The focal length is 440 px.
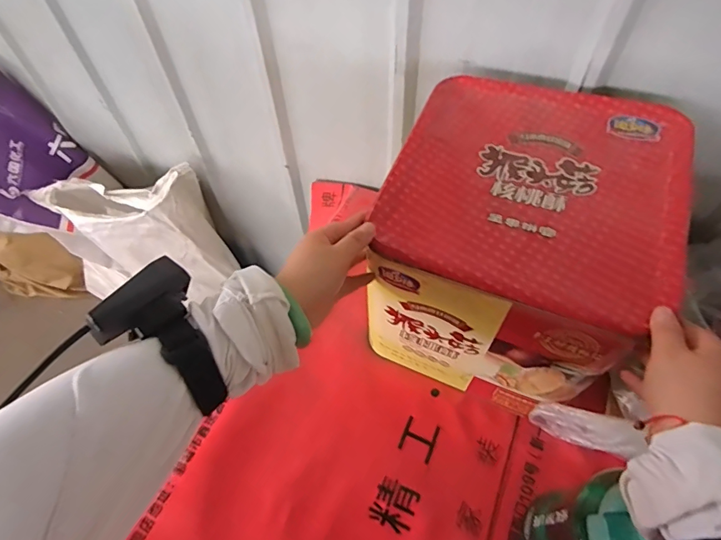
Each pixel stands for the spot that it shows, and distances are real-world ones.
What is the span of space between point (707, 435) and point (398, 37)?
0.518m

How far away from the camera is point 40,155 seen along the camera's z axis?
117.3 centimetres

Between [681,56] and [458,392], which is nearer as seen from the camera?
[681,56]

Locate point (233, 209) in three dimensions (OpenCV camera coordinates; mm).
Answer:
(-348, -167, 1220)

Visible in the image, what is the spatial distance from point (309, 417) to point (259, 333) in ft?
1.027

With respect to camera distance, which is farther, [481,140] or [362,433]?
[362,433]

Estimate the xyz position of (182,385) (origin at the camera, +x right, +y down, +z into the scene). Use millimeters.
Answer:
(-114, 74, 285)

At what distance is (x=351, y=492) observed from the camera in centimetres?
53.9

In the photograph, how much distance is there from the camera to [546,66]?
0.520 metres

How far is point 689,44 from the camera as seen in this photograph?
46.1cm

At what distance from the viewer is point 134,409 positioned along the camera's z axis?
26.6 centimetres

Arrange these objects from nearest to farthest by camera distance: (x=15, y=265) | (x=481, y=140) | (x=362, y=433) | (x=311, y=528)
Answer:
1. (x=481, y=140)
2. (x=311, y=528)
3. (x=362, y=433)
4. (x=15, y=265)

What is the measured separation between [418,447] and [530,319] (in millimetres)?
266

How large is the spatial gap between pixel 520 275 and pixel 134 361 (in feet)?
0.982

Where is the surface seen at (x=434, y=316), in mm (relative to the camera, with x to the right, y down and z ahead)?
(77, 48, 457)

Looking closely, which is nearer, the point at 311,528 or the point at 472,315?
the point at 472,315

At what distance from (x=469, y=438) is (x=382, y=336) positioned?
171mm

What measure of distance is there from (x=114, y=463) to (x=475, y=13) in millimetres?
551

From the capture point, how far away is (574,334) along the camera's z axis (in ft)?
1.263

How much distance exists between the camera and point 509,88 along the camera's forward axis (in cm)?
50.6

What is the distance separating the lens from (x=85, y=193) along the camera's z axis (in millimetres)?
1046

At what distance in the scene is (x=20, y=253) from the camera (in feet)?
5.616

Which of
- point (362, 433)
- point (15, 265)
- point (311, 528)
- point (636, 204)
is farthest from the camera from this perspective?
point (15, 265)
